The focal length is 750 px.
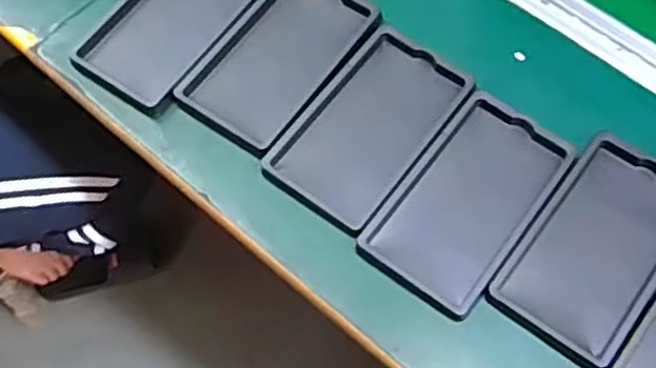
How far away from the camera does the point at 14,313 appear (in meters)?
1.231

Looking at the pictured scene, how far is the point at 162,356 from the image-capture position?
1261mm

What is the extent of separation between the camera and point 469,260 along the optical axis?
522 mm

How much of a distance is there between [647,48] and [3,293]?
102.8 centimetres

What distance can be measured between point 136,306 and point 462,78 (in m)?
0.849

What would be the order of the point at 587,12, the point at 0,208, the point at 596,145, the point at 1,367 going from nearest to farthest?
the point at 596,145 → the point at 587,12 → the point at 0,208 → the point at 1,367

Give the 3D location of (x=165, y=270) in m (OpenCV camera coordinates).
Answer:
(-0.268, 0.144, 1.265)

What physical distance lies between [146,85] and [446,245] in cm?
26.3

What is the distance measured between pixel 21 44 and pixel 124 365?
2.473 feet

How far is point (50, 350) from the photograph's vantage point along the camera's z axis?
1246 millimetres

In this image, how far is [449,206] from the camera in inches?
21.62

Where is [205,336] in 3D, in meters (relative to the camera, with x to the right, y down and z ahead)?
(-0.201, 0.254, 1.256)

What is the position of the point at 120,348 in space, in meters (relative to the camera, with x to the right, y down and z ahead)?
(-0.342, 0.273, 1.263)

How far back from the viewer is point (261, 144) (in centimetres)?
56.6

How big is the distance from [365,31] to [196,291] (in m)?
0.761

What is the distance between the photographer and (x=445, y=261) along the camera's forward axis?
1.713 feet

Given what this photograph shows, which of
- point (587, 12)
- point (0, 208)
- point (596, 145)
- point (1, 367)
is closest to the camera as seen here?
point (596, 145)

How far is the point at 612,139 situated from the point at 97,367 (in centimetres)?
97.7

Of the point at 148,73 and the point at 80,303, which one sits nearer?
the point at 148,73

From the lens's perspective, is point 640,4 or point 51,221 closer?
point 640,4

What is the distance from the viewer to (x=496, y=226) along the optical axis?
53.7cm

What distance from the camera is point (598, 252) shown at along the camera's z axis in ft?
1.730

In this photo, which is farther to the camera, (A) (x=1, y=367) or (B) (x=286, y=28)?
(A) (x=1, y=367)
